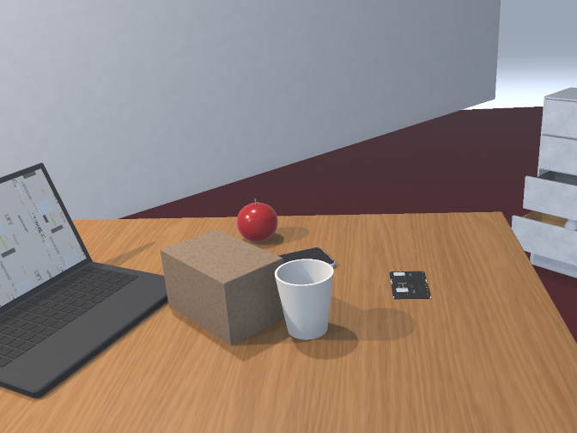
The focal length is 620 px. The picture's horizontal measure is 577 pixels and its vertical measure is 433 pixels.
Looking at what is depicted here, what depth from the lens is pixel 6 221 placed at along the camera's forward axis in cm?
94.0

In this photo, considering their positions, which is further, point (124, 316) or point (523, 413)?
point (124, 316)

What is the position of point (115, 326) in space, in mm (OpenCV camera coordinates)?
(-238, 150, 844)

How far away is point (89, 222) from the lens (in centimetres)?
125.7

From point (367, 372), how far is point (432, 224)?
46.8 cm

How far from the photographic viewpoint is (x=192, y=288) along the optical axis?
2.747 ft

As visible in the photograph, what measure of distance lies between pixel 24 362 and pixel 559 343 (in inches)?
26.25

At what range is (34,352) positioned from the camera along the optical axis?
2.608 feet

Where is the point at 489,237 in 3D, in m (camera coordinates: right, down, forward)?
(0.346, 0.036, 1.064)

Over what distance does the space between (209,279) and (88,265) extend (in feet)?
1.10

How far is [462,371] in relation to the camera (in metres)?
0.72

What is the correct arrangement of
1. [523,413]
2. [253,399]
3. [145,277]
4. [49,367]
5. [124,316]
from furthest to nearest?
[145,277], [124,316], [49,367], [253,399], [523,413]

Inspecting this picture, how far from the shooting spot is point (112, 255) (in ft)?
3.60

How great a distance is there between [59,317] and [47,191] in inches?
9.55

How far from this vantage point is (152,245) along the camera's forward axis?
1128 mm

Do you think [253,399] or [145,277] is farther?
[145,277]

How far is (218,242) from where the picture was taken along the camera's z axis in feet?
2.92
